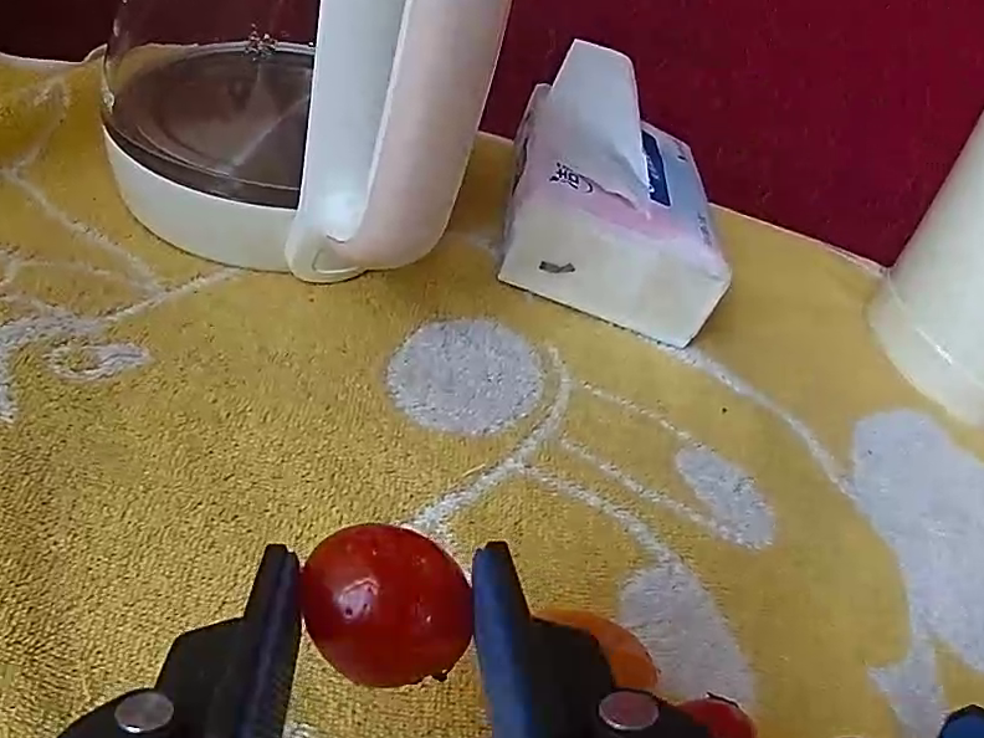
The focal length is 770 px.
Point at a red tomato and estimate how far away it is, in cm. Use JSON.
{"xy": [389, 608], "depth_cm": 11.8}
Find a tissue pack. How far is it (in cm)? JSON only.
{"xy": [610, 232], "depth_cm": 28.7}
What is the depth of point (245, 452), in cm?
20.8
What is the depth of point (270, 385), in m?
0.23
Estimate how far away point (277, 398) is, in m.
0.23
